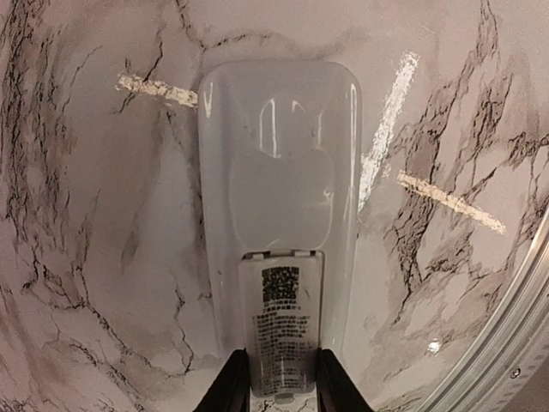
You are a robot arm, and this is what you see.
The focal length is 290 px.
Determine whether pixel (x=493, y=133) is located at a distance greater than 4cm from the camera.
yes
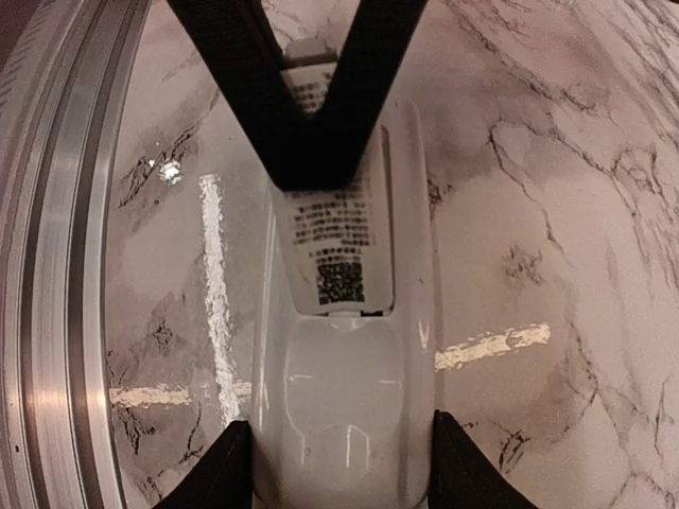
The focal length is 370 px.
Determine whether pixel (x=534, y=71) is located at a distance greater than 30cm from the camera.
no
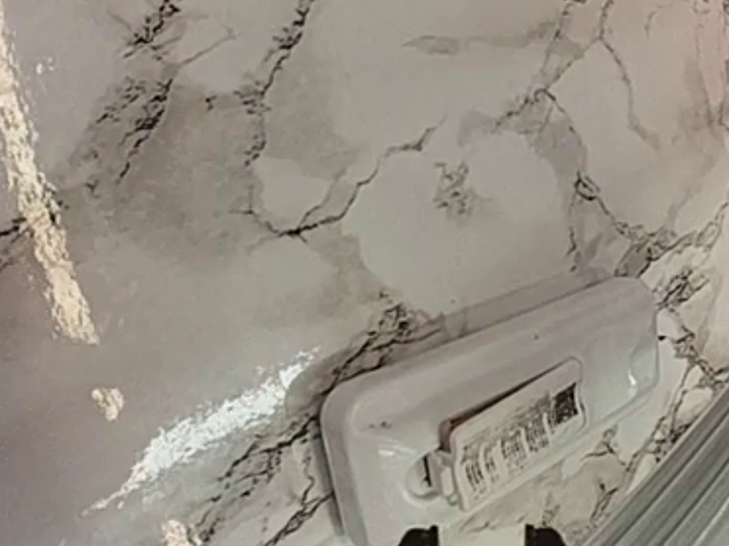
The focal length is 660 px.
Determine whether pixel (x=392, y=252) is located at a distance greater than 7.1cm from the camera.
yes
